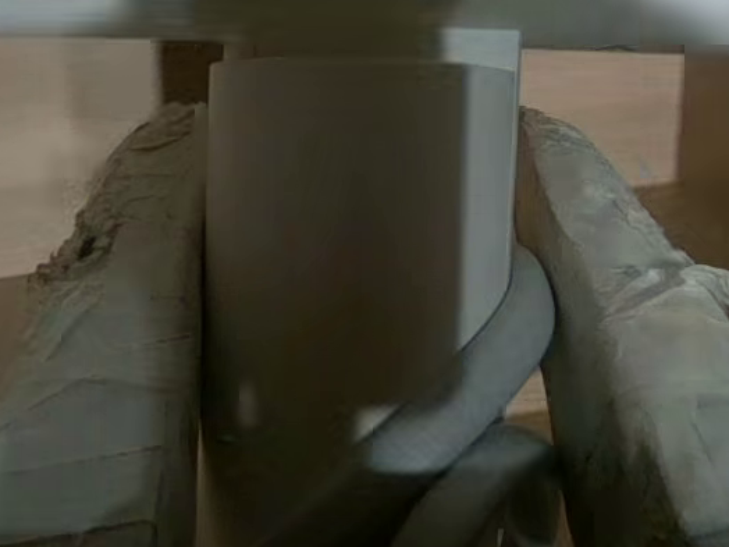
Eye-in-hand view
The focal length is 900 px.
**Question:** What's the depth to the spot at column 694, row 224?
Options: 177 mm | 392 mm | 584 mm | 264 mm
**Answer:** 392 mm

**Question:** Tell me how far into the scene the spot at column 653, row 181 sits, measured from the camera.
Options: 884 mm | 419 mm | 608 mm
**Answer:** 419 mm

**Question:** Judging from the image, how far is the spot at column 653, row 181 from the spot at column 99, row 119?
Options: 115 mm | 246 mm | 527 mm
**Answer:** 246 mm

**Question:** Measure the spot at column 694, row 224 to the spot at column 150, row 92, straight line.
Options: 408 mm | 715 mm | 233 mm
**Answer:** 233 mm

